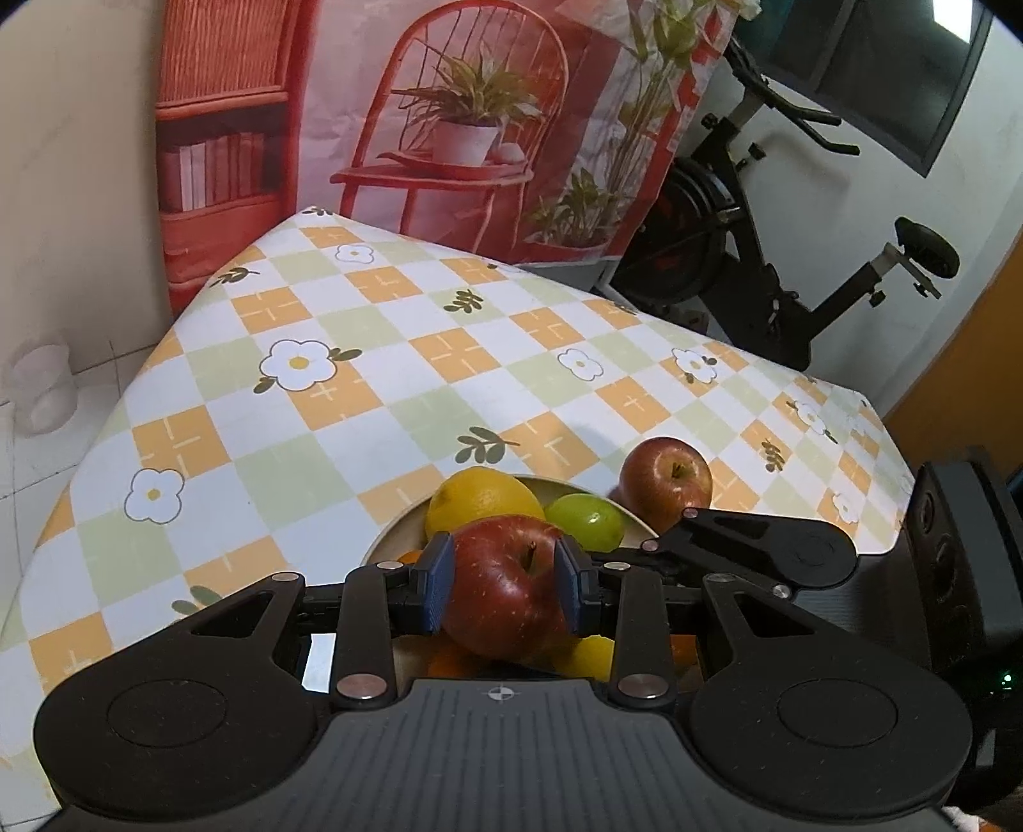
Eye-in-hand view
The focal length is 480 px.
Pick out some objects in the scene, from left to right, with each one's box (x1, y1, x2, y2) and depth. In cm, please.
round plate: [363, 475, 657, 564], 23.5 cm
yellow lemon: [425, 467, 544, 537], 22.1 cm
green lime: [545, 493, 624, 552], 24.7 cm
black exercise bike: [611, 39, 959, 371], 126.0 cm

